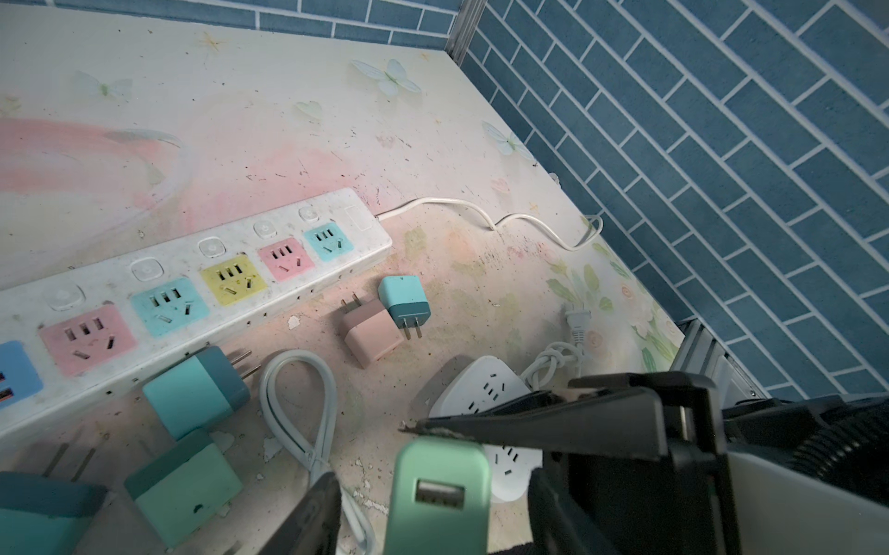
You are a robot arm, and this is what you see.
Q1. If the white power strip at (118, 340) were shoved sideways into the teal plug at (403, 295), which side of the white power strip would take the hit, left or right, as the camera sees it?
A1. right

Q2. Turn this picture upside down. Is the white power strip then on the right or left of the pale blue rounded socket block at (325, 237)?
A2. right

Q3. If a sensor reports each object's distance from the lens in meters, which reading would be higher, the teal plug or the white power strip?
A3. the teal plug

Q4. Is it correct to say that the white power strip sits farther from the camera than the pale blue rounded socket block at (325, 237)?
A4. no

